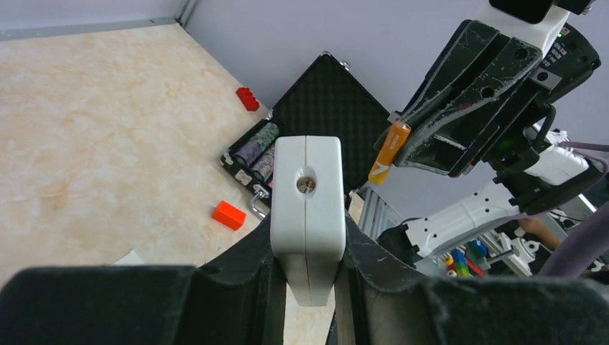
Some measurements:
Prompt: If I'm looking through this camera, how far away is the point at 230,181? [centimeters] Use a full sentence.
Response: In camera coordinates, the point at 230,181 has a depth of 60.8 centimeters.

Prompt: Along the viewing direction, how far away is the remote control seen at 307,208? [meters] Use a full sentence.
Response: The remote control seen at 307,208 appears at a camera distance of 0.085 meters.

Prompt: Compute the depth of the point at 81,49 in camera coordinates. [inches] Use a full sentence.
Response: From where the picture was taken, the point at 81,49 is about 22.0 inches away.

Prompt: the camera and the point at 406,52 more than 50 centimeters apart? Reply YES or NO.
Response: YES

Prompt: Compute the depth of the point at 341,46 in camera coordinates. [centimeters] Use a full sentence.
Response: The estimated depth of the point at 341,46 from the camera is 79.3 centimeters.

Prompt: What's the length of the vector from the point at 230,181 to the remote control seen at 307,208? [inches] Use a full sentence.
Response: The distance of the point at 230,181 from the remote control seen at 307,208 is about 21.5 inches.

